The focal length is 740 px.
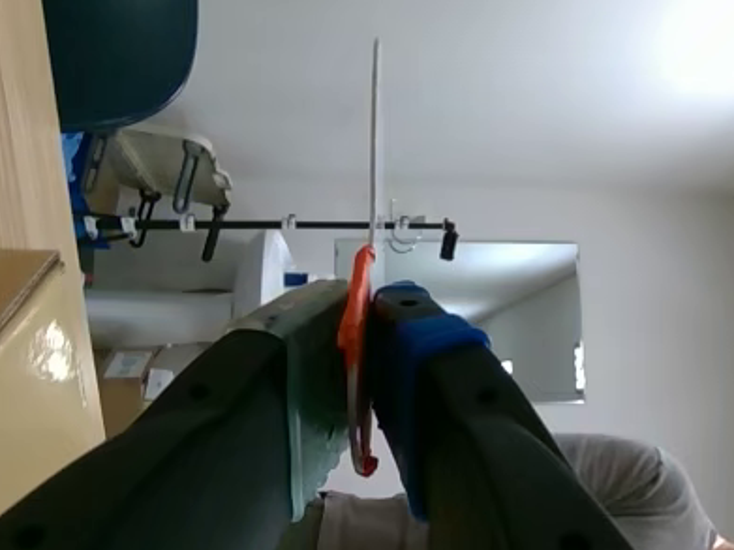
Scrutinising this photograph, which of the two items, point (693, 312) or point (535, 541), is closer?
point (535, 541)

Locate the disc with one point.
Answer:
(372,141)

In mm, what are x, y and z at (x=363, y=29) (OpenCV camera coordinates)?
(-6, -564, 1693)

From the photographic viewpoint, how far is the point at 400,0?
5.184 ft

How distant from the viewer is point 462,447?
0.081 metres

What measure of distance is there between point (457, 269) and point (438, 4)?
141.2 cm

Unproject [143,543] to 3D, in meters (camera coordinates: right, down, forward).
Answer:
(-0.020, 0.024, 0.067)

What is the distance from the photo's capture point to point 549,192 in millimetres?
2658

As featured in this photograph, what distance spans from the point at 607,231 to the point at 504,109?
0.822 m

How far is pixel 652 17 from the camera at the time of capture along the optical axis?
1.586m

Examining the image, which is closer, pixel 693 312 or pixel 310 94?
pixel 310 94

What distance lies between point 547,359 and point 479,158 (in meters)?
0.873

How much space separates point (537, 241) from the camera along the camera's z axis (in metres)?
2.634

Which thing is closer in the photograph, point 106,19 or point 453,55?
point 106,19

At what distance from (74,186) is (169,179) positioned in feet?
1.346

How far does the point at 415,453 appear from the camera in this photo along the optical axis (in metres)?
0.103

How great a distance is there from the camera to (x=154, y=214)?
2289mm

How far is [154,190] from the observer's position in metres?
2.320
